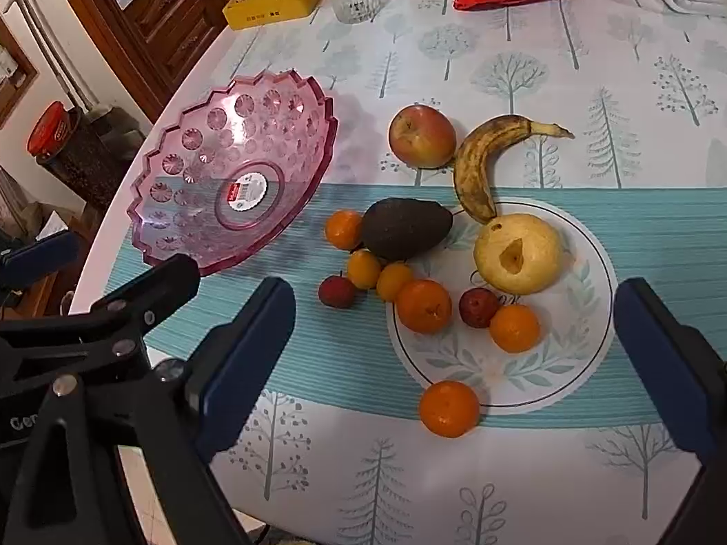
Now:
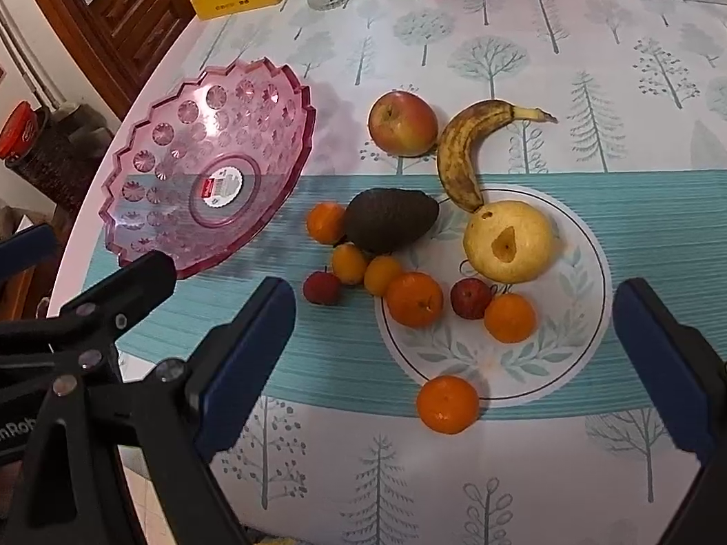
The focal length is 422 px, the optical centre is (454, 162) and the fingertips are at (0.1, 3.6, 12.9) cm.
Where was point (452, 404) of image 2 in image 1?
[453, 408]
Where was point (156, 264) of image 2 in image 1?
[182, 265]
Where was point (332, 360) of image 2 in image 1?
[342, 361]
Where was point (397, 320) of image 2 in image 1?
[406, 325]
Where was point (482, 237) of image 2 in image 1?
[490, 248]
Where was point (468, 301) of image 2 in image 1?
[475, 310]
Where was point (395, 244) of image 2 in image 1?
[408, 252]
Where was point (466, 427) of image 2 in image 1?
[465, 432]
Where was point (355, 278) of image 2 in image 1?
[368, 283]
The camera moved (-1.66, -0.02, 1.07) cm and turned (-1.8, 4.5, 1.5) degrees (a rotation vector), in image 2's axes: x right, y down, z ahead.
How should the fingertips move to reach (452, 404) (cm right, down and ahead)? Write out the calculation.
Same point in image 1: (453, 408)
Lens distortion: large, but it mostly cancels out here
With the camera's turn undone = (453, 408) rotated by (1.8, -4.5, -1.5) degrees = (426, 392)
Parallax in x = 426 - 452 = -26 px
Pixels from centre = 426 - 454 = -28 px
Depth = (focal length * move right - pixels from centre * move ahead) / parallax = (422 * (-1.66) - (-28) * 1.07) / (-26) = (-700.52 - (-29.96)) / (-26) = -670.56 / (-26) = 25.8 cm
Right of the camera: about -0.2 cm
Down from the camera: about 16.7 cm
From the fingertips = (right, down, depth) - fingertips = (-0.2, 16.7, 25.8) - (0.1, 3.6, 12.9) = (-0.3, 13.1, 12.9) cm
If I closed now, would that point be between the fingertips? no
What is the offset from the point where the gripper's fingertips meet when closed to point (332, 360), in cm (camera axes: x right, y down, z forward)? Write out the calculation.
Same point in image 1: (342, 361)
Lens distortion: too large to triangulate
Depth by eye: about 31.7 cm
Right of the camera: about -10.3 cm
Down from the camera: about 16.6 cm
From the fingertips = (right, down, depth) - fingertips = (-10.3, 16.6, 31.7) - (0.1, 3.6, 12.9) = (-10.4, 13.0, 18.8) cm
If I closed now, would that point be between the fingertips? no
